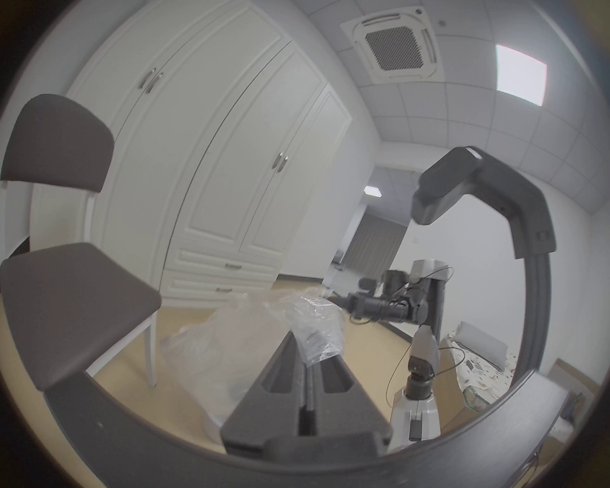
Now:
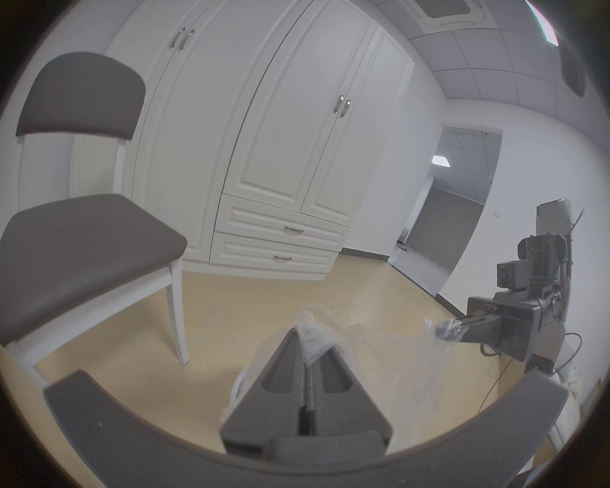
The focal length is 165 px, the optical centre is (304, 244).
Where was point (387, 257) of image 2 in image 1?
[321, 279]
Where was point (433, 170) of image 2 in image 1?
[366, 199]
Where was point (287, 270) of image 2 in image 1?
[228, 300]
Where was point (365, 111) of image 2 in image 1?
[300, 165]
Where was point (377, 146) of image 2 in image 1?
[308, 193]
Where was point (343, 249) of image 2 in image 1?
[279, 275]
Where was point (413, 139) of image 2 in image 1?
[345, 177]
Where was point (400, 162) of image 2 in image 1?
[333, 197]
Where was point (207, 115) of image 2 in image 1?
[163, 165]
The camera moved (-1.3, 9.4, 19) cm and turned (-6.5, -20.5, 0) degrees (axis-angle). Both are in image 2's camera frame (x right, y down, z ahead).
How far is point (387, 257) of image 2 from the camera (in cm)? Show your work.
In image 1: (321, 279)
Lens distortion: small
With the camera's turn undone = (321, 279) rotated by (6.5, 20.5, 0) degrees = (385, 262)
Parallax in y = 262 - 257 = 5 px, too small to triangulate
Depth by eye ~ 249.2 cm
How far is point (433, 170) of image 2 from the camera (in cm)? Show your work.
In image 1: (366, 199)
Lens distortion: too large to triangulate
Depth by eye ~ 433.8 cm
